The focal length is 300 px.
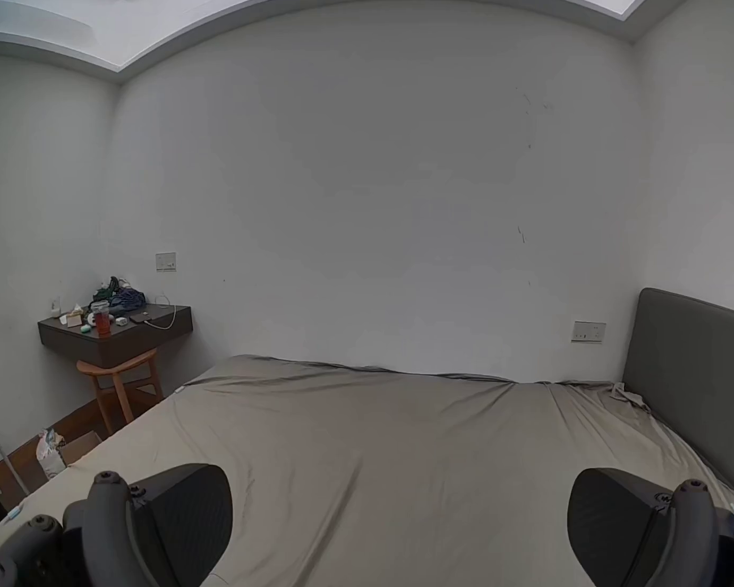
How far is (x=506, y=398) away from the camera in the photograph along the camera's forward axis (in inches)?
41.83

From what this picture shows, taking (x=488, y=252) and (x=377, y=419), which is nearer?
(x=377, y=419)

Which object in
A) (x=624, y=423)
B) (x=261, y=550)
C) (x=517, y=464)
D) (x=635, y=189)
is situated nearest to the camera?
(x=261, y=550)

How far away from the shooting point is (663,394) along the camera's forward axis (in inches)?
29.73

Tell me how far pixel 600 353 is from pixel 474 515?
108.8cm

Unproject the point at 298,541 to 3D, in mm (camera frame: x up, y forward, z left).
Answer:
(-487, 460, 155)

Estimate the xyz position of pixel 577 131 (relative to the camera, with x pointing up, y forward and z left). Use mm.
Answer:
(757, 1003, -895)

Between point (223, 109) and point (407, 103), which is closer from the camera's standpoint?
point (407, 103)

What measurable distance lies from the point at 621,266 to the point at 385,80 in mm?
1353

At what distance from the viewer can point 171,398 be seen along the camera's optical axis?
985 millimetres

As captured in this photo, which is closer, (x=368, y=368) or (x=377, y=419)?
(x=377, y=419)

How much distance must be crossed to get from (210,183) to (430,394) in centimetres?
144.9

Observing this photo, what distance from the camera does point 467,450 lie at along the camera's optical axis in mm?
761

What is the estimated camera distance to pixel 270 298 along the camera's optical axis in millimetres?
1393

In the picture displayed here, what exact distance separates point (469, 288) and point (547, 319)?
1.277 ft

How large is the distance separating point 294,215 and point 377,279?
47.4 cm

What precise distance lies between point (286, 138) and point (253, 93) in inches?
14.26

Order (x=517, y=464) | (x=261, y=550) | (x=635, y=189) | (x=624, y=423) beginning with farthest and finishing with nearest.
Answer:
(x=635, y=189)
(x=624, y=423)
(x=517, y=464)
(x=261, y=550)

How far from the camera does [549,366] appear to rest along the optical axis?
1.187 metres

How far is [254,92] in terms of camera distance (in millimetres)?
1254

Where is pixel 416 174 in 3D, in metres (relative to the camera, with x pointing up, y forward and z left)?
(0.495, 1.184, -0.194)

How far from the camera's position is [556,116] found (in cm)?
101.5

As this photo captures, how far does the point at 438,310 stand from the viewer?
1.251 metres
